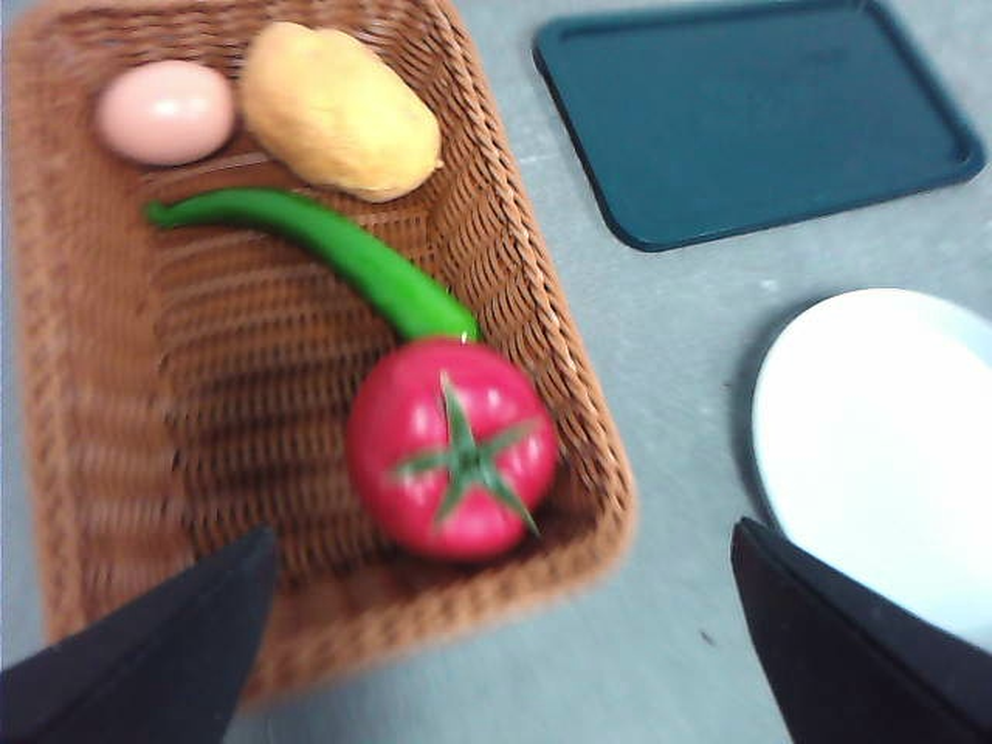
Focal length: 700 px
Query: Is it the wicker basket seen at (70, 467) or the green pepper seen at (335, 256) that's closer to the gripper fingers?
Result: the wicker basket
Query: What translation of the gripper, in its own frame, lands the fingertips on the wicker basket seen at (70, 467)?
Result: left 14.4 cm / down 3.9 cm / forward 10.1 cm
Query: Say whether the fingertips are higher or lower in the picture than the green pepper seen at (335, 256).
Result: lower
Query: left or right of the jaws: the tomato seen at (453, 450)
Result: left
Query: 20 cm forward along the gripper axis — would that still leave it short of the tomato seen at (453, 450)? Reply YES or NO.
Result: NO
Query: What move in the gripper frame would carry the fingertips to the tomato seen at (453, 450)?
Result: left 2.0 cm / down 3.8 cm / forward 11.1 cm
